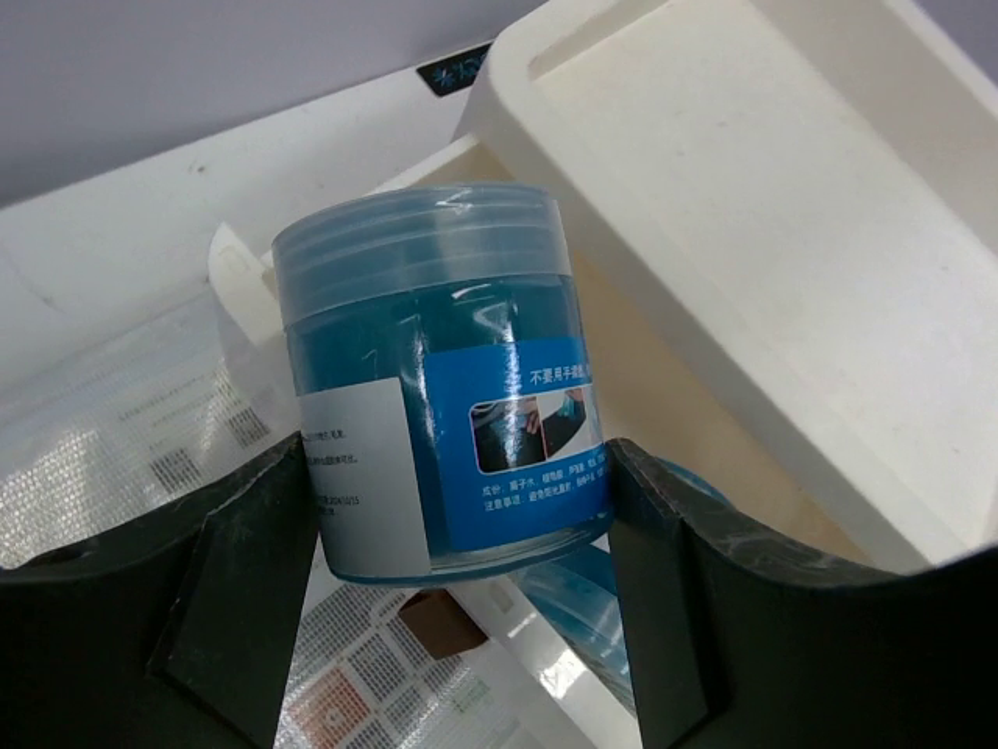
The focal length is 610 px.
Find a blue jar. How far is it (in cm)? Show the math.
Pixel: (452, 436)
Endpoints: (407, 191), (478, 576)
Span in the image = sqrt((478 - 407)^2 + (576 - 191)^2) = 391 px
Real span ≈ 7.0 cm
Depth = focal length * real span / span in the image = 610 * 7.0 / 391 = 10.9 cm
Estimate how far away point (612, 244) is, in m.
0.206
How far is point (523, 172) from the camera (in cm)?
21.4
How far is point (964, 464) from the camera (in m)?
0.234
